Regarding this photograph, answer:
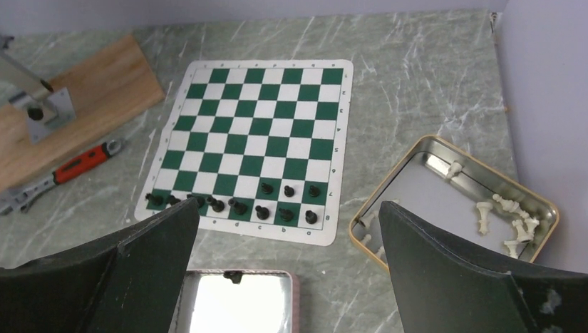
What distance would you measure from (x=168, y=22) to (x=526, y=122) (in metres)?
0.730

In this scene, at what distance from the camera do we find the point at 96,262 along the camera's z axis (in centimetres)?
7.5

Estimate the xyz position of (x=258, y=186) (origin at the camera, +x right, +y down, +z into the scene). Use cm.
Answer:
(-5.7, 3.2, 49.5)

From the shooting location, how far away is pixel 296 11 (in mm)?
630

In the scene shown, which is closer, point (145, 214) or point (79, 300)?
point (79, 300)

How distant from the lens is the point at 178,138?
56.4 centimetres

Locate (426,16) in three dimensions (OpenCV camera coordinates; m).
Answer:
(0.251, -0.284, 0.577)

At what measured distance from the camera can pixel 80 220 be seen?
1.754 feet

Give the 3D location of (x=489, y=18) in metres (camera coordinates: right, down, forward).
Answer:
(0.355, -0.270, 0.550)

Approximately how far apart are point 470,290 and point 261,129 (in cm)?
48.9

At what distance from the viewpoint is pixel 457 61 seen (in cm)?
52.4

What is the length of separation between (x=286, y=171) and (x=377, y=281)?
21.0cm

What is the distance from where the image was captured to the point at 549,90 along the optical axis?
1.310 feet

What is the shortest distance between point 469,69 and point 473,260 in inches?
21.28

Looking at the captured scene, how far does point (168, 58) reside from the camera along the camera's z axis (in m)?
0.660

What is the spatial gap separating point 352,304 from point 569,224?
27.2 centimetres

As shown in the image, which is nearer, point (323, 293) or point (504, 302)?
point (504, 302)

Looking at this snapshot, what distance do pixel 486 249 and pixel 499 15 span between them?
65.1 cm

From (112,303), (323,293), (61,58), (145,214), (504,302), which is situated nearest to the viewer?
(504,302)

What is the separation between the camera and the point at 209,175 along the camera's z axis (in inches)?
20.50

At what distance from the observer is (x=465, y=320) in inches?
2.77

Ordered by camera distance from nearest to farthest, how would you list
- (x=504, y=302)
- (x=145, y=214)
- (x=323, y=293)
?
1. (x=504, y=302)
2. (x=323, y=293)
3. (x=145, y=214)

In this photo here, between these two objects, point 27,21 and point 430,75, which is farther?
point 27,21
